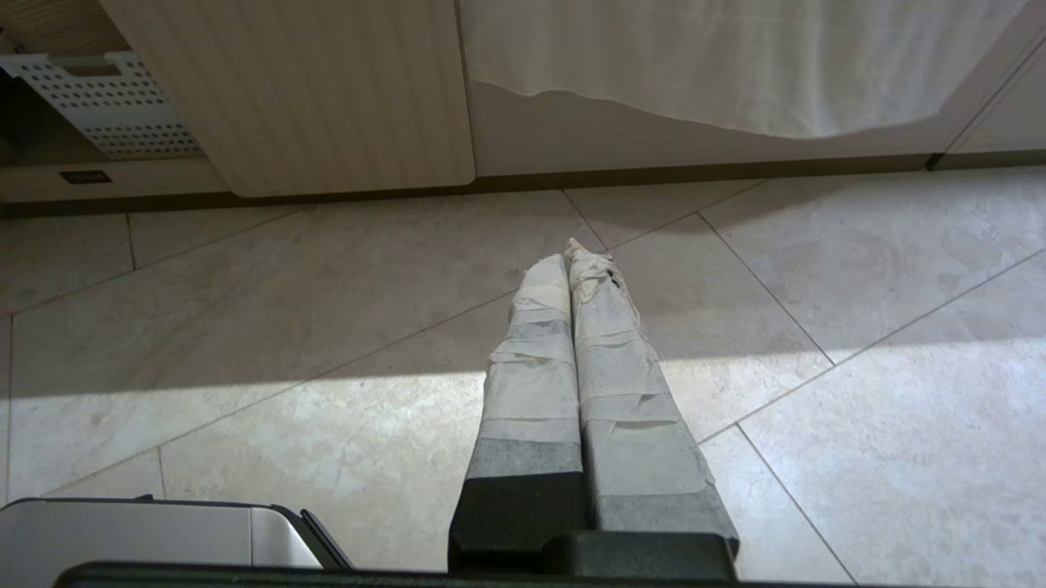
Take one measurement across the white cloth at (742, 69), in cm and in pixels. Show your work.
True size ~ 73.9 cm
Edges: (468, 69), (972, 69)
Size in pixels = 972 - 468 = 504 px
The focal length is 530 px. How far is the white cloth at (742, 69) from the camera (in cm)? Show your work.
Depth = focal length * true size / size in pixels = 530 * 73.9 / 504 = 77.7 cm
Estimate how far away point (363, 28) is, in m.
0.655
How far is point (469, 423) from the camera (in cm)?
72.9
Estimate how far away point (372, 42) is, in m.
0.672
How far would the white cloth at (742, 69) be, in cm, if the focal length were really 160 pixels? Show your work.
Depth = focal length * true size / size in pixels = 160 * 73.9 / 504 = 23.5 cm
